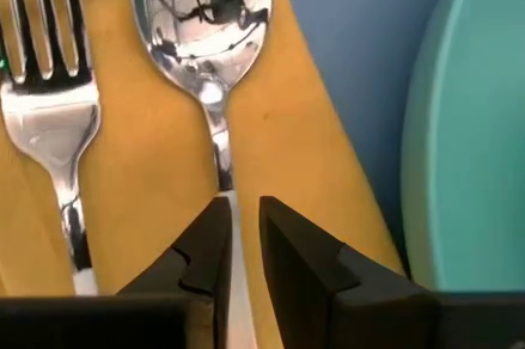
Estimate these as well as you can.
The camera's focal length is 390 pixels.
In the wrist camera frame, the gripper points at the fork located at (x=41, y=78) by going up.
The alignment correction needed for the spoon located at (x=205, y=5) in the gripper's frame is 1.0 centimetres to the left and 5.4 centimetres up.
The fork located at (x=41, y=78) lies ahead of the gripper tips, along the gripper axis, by 0.8 centimetres.
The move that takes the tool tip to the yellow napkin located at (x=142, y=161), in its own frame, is 2.8 centimetres to the left, 1.1 centimetres up and 0.8 centimetres forward.
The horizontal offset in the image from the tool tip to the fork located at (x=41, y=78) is 5.5 centimetres to the left.
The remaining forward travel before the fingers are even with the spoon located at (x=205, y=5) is 2.3 centimetres.
